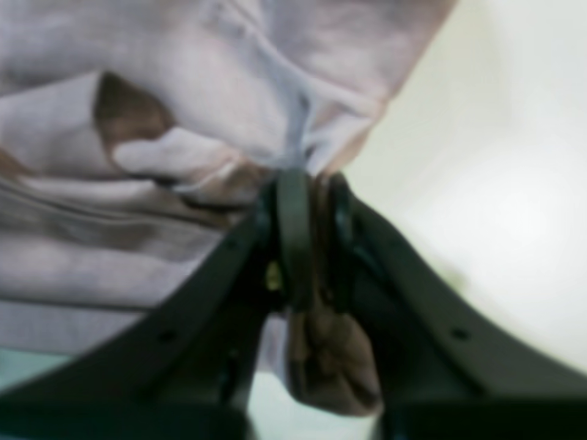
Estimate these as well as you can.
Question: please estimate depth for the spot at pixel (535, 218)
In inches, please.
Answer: 4.5

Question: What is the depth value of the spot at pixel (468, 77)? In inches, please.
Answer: 4.3

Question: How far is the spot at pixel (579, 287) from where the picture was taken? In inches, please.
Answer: 4.6

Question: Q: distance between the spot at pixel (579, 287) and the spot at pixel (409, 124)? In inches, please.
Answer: 3.5

